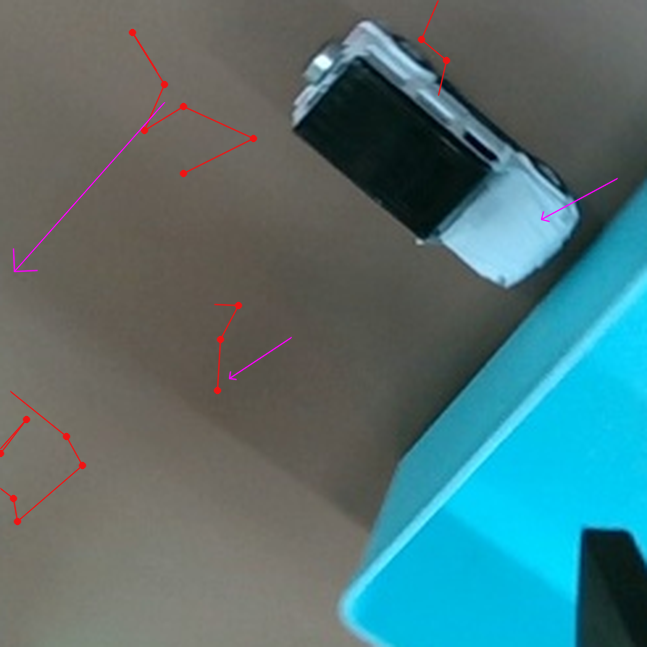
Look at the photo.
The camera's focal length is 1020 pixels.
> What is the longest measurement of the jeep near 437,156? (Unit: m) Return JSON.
{"value_m": 0.129}
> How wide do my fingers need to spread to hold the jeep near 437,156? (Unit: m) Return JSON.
{"value_m": 0.053}
